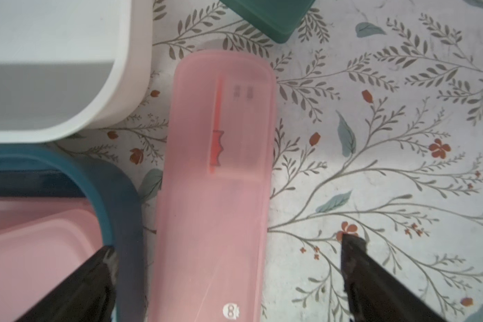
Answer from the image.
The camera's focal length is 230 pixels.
Q: Can you tell me if the white bin at (26, 3) is right or left of the pink pencil case at (213, 200) in this shot?
A: left
Q: If the pink pencil case at (213, 200) were slid to the white bin at (26, 3), which way would it move in the image, down or up?
A: up
